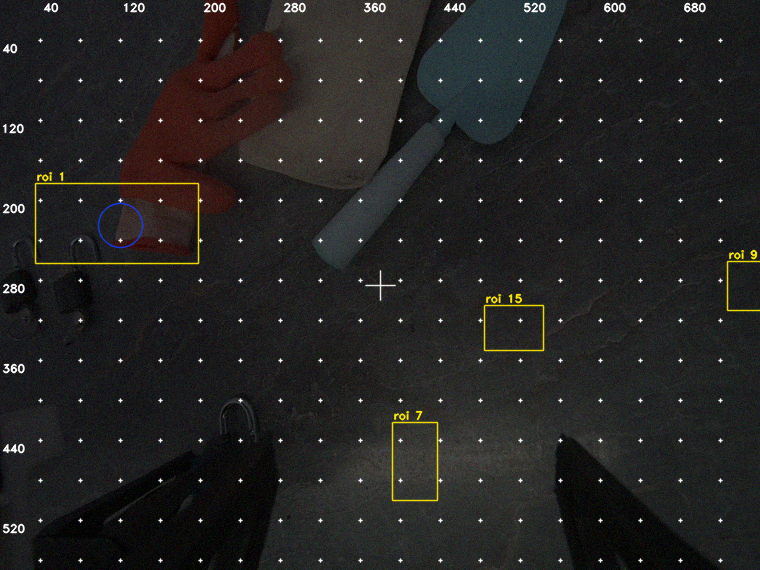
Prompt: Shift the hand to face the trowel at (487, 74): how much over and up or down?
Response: 45 mm right, 101 mm up

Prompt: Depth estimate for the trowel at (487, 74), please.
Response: approximately 187 mm

